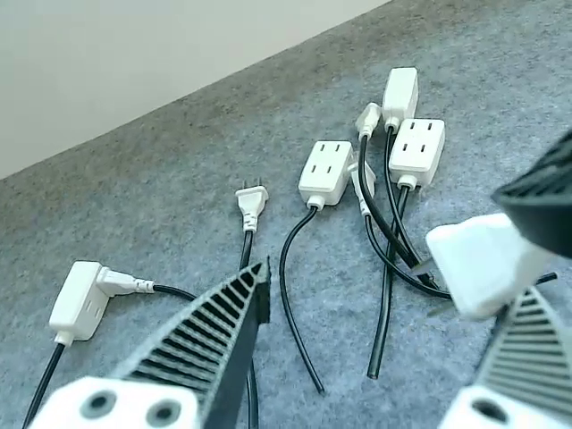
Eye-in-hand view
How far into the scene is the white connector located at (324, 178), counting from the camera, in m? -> ~0.279 meters
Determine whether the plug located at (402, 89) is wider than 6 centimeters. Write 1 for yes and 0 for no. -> 0
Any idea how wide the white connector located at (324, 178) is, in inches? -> ~1.3 inches
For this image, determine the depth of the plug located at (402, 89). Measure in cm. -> ~30.3 centimeters
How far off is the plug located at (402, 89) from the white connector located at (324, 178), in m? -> ~0.094 meters
